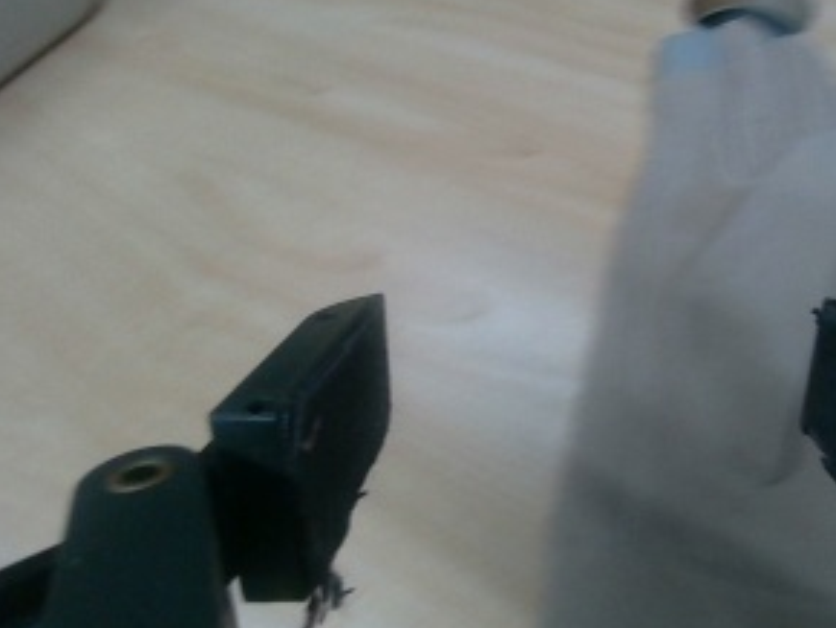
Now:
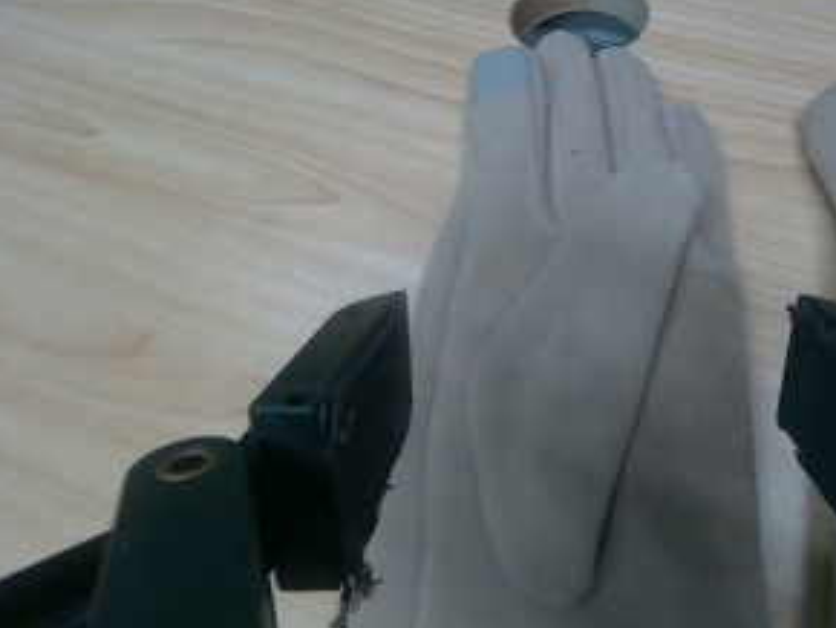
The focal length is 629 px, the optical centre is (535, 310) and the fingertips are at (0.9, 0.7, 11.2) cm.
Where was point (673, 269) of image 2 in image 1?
out of view
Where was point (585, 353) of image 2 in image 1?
[776, 285]
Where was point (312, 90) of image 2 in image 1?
[511, 64]
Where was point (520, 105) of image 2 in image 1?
[705, 80]
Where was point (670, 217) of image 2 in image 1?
out of view
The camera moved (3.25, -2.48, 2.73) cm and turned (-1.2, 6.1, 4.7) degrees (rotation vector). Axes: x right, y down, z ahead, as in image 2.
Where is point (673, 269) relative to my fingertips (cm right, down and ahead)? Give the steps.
Match in image 1: out of view, so can't triangulate
Depth ≈ 15.6 cm
Right of the camera = (x − centre x) × depth ÷ focal length = (673 − 535) × 15.6 ÷ 629 = 3.4 cm
Down from the camera = (y − centre y) × depth ÷ focal length = (269 − 310) × 15.6 ÷ 629 = -1.0 cm
Offset = (right, down, depth) − fingertips = (3.4, -1.0, 15.6) − (0.9, 0.7, 11.2) = (2.5, -1.7, 4.4) cm
Between the fingers? no
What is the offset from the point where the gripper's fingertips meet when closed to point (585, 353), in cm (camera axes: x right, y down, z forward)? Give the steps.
Match in image 1: (776, 285)
Lens distortion: small
Corrected for the turn = (776, 285) rotated by (1.2, -6.1, -4.7) degrees = (699, 257)
Disparity in x = 699 − 585 = 114 px
Pixels from centre = 699 − 535 = 164 px
Depth = (focal length × move right − pixels from centre × move ahead) ÷ disparity = (629 × 3.25 − 164 × 2.73) ÷ 114 = (2044.25 − 447.72) ÷ 114 = 1596.53 ÷ 114 = 14.0 cm
Right of the camera = (x − centre x) × depth ÷ focal length = (585 − 535) × 14.0 ÷ 629 = 1.1 cm
Down from the camera = (y − centre y) × depth ÷ focal length = (353 − 310) × 14.0 ÷ 629 = 1.0 cm
Offset = (right, down, depth) − fingertips = (1.1, 1.0, 14.0) − (0.9, 0.7, 11.2) = (0.2, 0.3, 2.8) cm
Between the fingers? no
